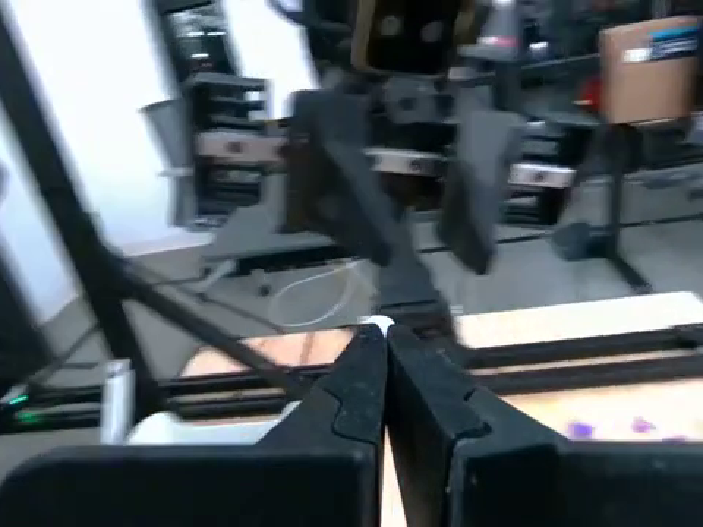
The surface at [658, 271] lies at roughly 228.6cm from the camera.
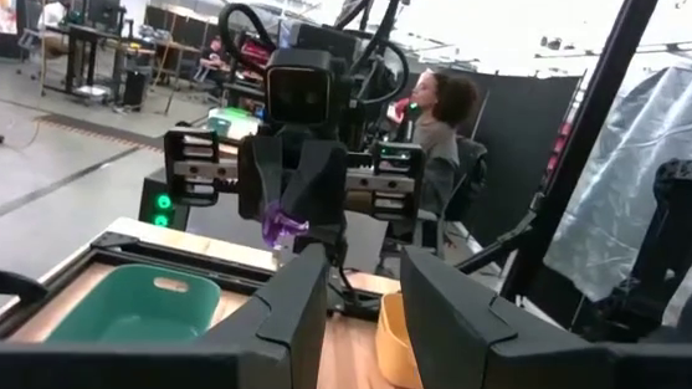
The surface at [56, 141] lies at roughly 372.7cm from the camera.
